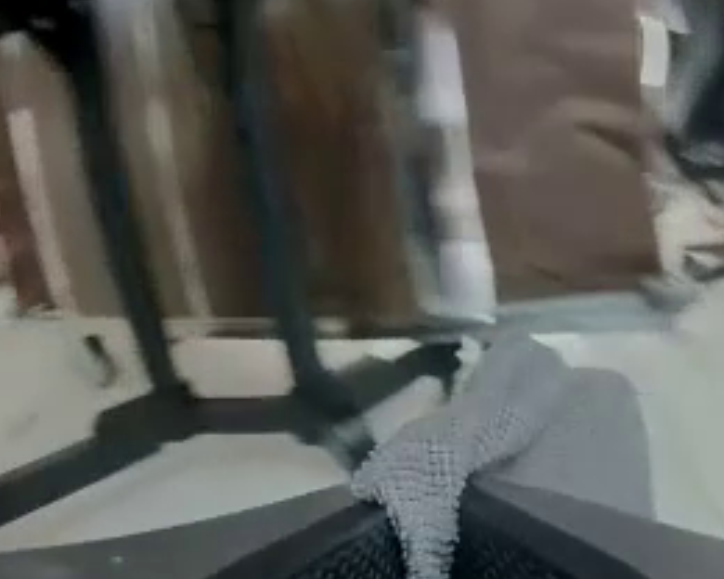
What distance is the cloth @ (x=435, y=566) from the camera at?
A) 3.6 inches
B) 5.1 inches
A
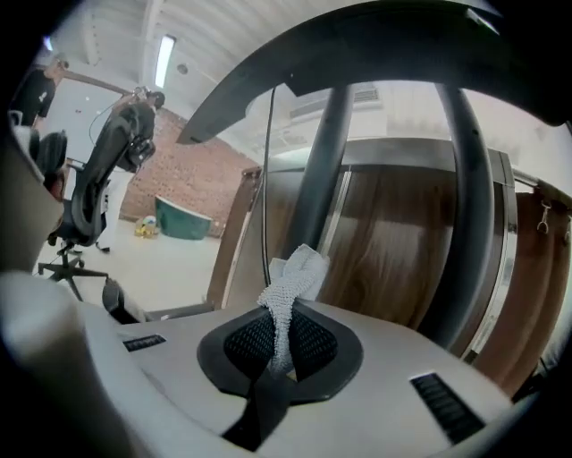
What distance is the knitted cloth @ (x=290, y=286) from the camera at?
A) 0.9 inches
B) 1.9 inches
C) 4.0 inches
C
